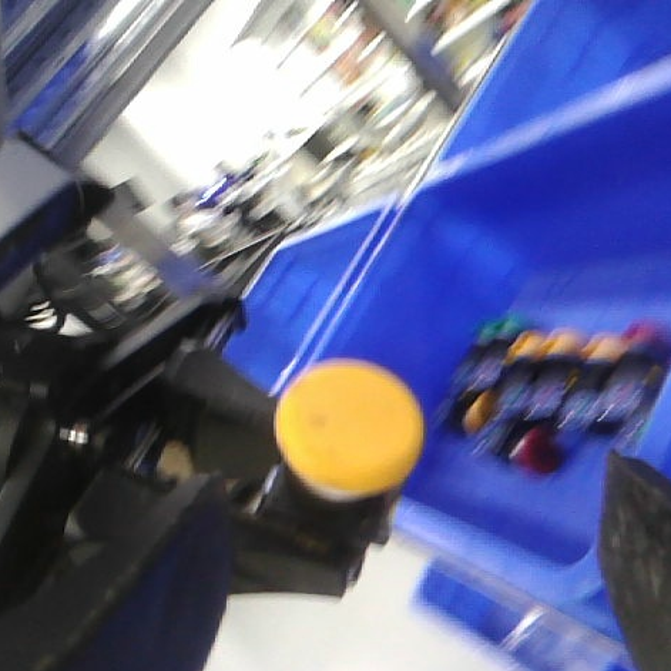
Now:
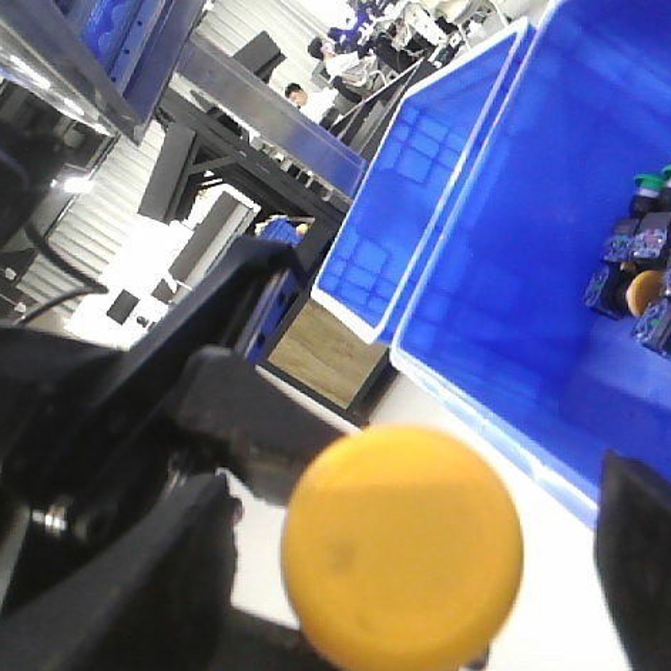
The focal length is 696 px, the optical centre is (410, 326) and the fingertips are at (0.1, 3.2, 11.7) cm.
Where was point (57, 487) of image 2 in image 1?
[79, 414]
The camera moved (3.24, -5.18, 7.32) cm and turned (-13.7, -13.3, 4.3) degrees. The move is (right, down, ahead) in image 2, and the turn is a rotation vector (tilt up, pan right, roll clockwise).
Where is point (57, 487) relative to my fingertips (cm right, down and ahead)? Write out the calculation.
Same point in image 1: (79, 414)
Lens distortion: small
Without the rotation = (79, 414) rotated by (13.7, 13.3, -4.3) degrees = (263, 263)
Disparity in y = 263 - 487 = -224 px
Pixels from centre = 263 - 326 = -63 px
Depth = (focal length * move down - pixels from centre * move ahead) / disparity = (696 * (-5.18) - (-63) * 7.32) / (-224) = (-3605.28 - (-461.16)) / (-224) = -3144.12 / (-224) = 14.0 cm
Right of the camera = (x - centre x) * depth / focal length = (57 - 410) * 14.0 / 696 = -7.1 cm
Down from the camera = (y - centre y) * depth / focal length = (487 - 326) * 14.0 / 696 = 3.2 cm
Offset = (right, down, depth) - fingertips = (-7.1, 3.2, 14.0) - (0.1, 3.2, 11.7) = (-7.2, 0.0, 2.3) cm
Would the fingertips close on that exact spot? no
